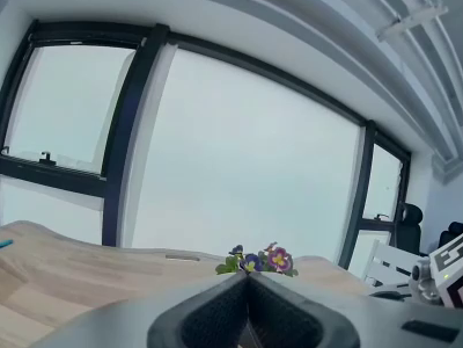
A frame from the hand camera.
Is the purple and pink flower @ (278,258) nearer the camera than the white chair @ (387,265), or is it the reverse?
Going with the purple and pink flower.
